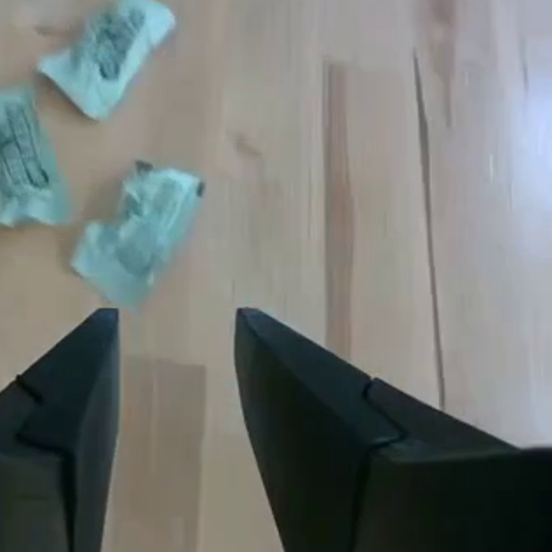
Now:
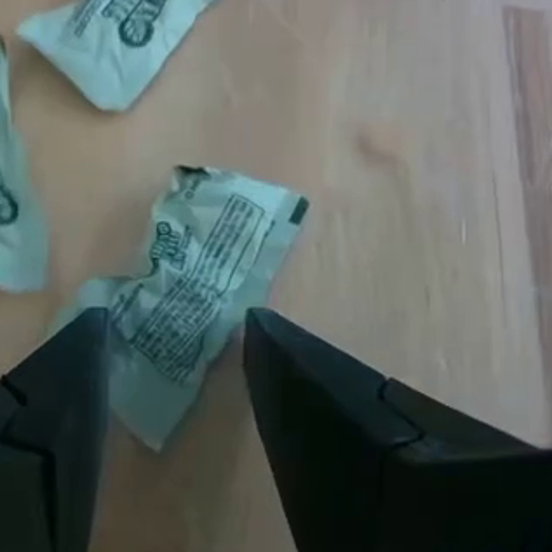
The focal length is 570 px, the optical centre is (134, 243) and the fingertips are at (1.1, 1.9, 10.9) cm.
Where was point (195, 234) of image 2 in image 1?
[146, 199]
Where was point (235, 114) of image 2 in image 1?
[167, 122]
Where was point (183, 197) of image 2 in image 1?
[139, 179]
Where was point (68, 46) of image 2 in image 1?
[70, 79]
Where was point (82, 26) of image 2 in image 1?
[77, 66]
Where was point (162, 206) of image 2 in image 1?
[128, 184]
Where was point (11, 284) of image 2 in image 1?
[50, 221]
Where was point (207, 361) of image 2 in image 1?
[154, 268]
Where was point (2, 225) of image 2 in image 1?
[42, 189]
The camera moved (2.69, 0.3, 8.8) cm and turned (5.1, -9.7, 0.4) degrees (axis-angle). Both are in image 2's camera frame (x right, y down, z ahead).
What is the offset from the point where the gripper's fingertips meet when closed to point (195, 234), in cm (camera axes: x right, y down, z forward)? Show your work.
In image 1: (146, 199)
Lens distortion: small
Corrected for the turn = (146, 199) rotated by (-5.1, 9.7, -0.4) degrees = (244, 249)
Shift in x = 244 - 195 = 49 px
Pixels from centre = 244 - 134 = 110 px
Depth = (focal length * move right - pixels from centre * move ahead) / shift = (570 * 2.69 - 110 * 8.8) / 49 = (1533.3 - 968) / 49 = 565.3 / 49 = 11.5 cm
Right of the camera = (x - centre x) * depth / focal length = (195 - 134) * 11.5 / 570 = 1.2 cm
Down from the camera = (y - centre y) * depth / focal length = (234 - 243) * 11.5 / 570 = -0.2 cm
Offset = (right, down, depth) - fingertips = (1.2, -0.2, 11.5) - (1.1, 1.9, 10.9) = (0.1, -2.1, 0.6) cm
Would closing now pinch that exact spot? maybe
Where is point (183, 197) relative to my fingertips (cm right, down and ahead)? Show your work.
In image 1: (139, 179)
Lens distortion: small
Corrected for the turn = (139, 179) rotated by (-5.1, 9.7, -0.4) degrees = (236, 229)
Shift in x = 236 - 183 = 53 px
Pixels from centre = 236 - 134 = 102 px
Depth = (focal length * move right - pixels from centre * move ahead) / shift = (570 * 2.69 - 102 * 8.8) / 53 = (1533.3 - 897.6) / 53 = 635.7 / 53 = 12.0 cm
Right of the camera = (x - centre x) * depth / focal length = (183 - 134) * 12.0 / 570 = 1.0 cm
Down from the camera = (y - centre y) * depth / focal length = (197 - 243) * 12.0 / 570 = -1.0 cm
Offset = (right, down, depth) - fingertips = (1.0, -1.0, 12.0) - (1.1, 1.9, 10.9) = (-0.1, -2.9, 1.1) cm
Would closing now pinch that exact spot? no
